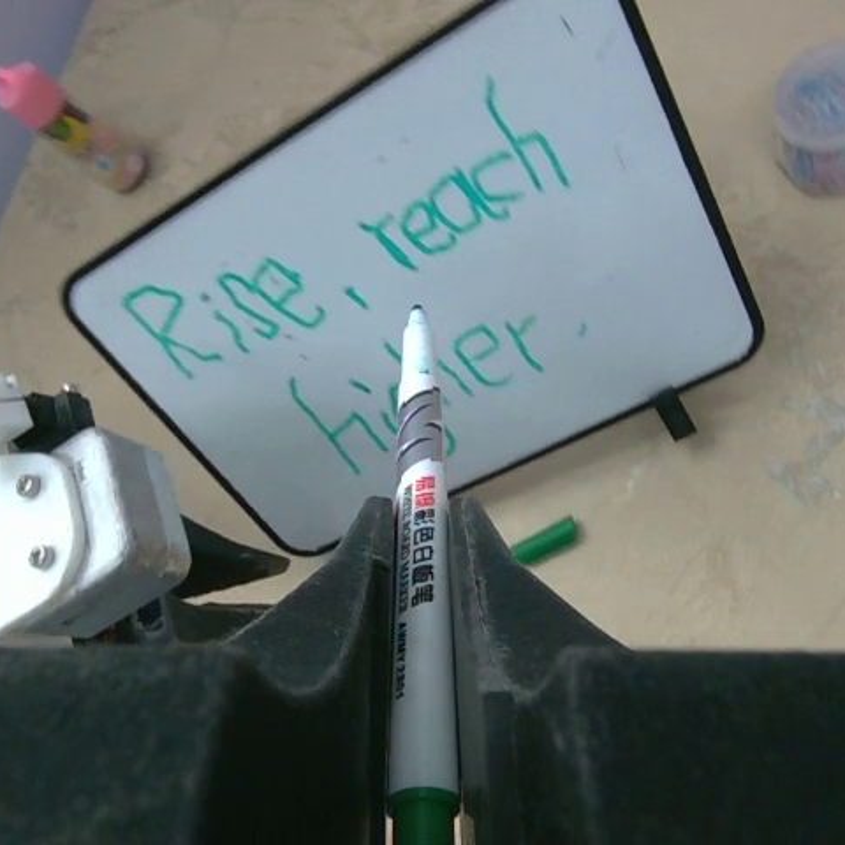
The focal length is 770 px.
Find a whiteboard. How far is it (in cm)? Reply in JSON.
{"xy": [483, 192], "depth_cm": 34.1}
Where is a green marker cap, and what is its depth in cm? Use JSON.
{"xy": [557, 537], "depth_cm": 42.2}
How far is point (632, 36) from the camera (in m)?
0.304
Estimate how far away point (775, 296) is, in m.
0.416
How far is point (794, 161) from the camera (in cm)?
40.8
